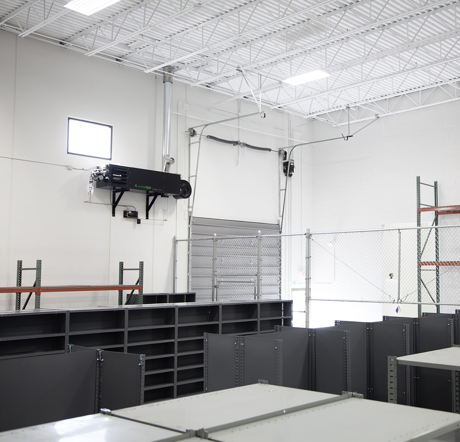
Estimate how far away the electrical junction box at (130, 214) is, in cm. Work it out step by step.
Edge pixels: (123, 213), (138, 214)
Real size: about 28.9 cm
Apparent size = sqrt((138 - 123)^2 + (214 - 213)^2) = 15 px
Focal length: about 510 px
Depth = focal length * real size / apparent size = 510 * 28.9 / 15 = 982.6 cm
